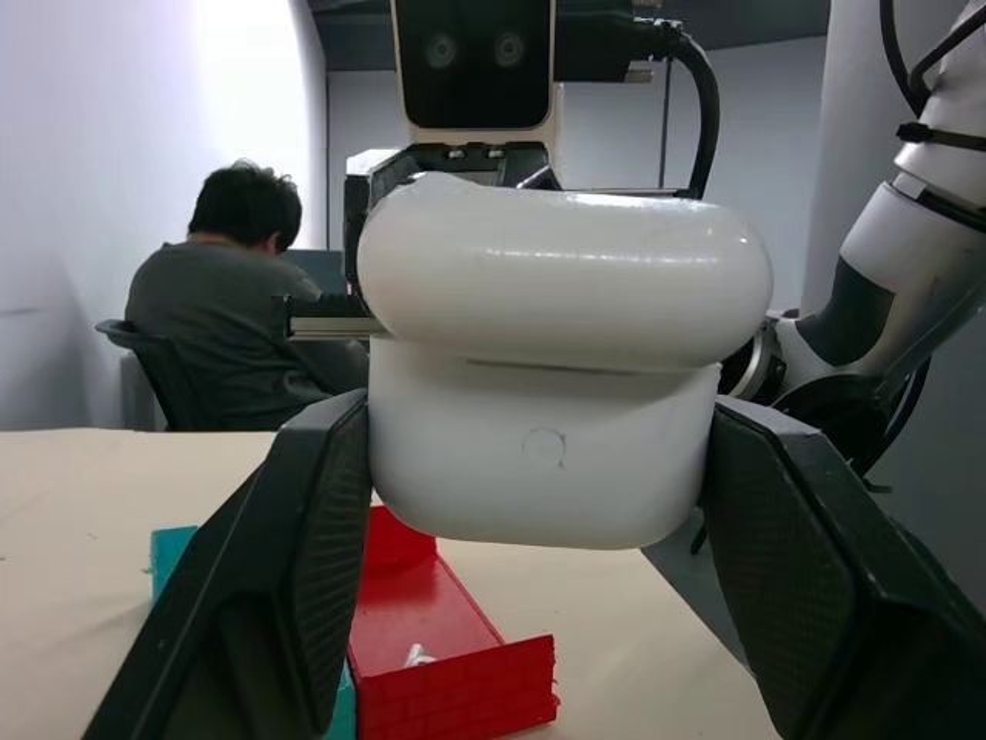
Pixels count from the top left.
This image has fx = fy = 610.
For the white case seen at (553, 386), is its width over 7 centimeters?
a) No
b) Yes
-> a
